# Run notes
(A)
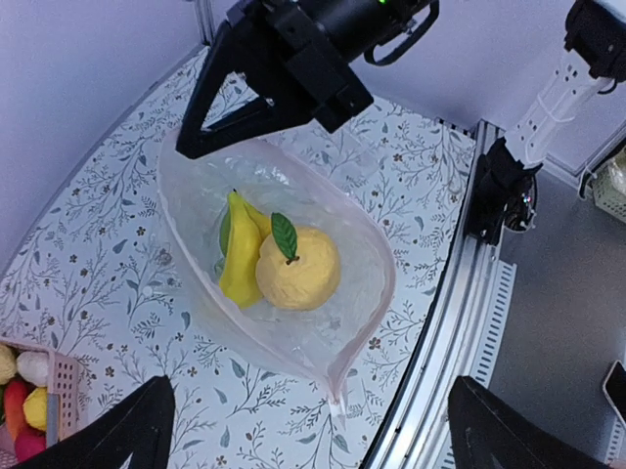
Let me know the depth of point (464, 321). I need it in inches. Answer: 18.3 inches
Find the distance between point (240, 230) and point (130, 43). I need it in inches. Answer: 23.4 inches
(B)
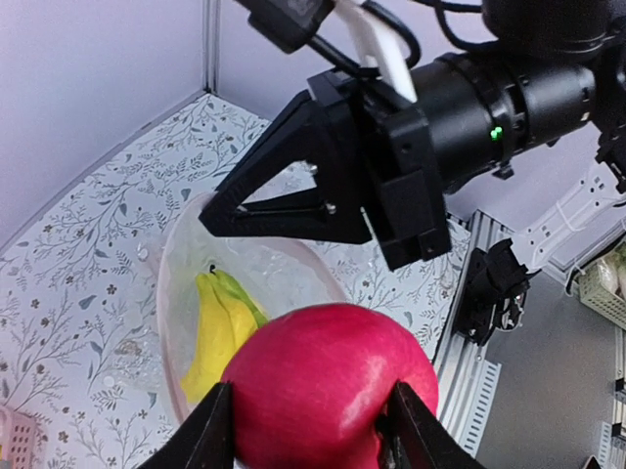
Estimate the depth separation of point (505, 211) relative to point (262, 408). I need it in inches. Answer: 23.1 inches
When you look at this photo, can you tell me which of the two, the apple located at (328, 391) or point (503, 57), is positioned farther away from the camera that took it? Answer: Point (503, 57)
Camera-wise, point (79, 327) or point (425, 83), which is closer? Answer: Point (425, 83)
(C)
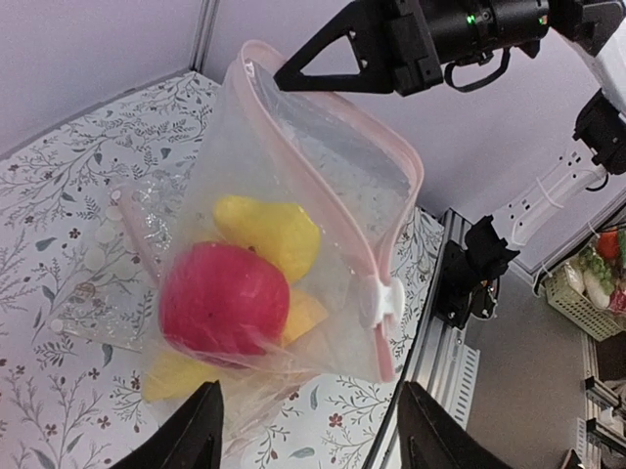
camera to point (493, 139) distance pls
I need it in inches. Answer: 23.7 inches
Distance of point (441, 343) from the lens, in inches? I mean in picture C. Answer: 18.8 inches
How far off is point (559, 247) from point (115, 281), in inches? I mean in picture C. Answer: 34.5 inches
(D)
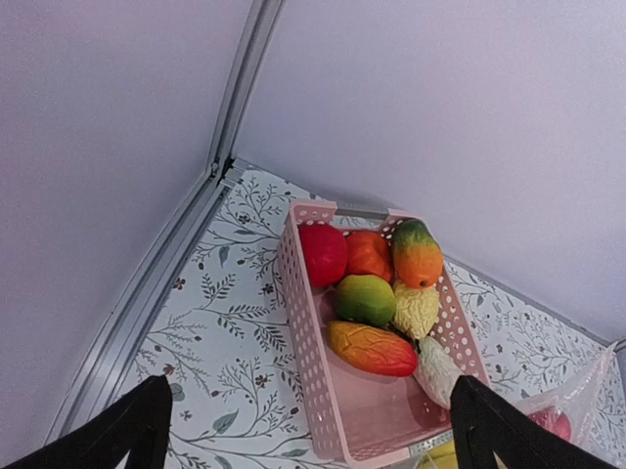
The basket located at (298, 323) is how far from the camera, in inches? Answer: 13.5 inches
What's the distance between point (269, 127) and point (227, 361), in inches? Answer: 13.4 inches
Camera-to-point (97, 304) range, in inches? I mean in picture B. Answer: 16.8 inches
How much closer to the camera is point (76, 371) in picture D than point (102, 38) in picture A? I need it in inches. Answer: 9.5 inches
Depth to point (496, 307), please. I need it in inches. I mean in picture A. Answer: 18.7 inches
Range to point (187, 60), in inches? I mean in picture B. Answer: 26.9 inches
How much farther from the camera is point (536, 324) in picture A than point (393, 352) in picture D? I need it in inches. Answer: 4.5 inches
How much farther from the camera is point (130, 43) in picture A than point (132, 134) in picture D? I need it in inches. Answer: 13.4 inches
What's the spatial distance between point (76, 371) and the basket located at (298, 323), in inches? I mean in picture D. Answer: 9.6 inches
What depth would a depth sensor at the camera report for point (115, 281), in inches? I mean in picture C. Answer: 14.2 inches
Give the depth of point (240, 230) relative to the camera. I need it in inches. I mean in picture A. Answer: 11.1 inches
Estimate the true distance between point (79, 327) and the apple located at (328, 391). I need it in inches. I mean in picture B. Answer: 19.0 inches
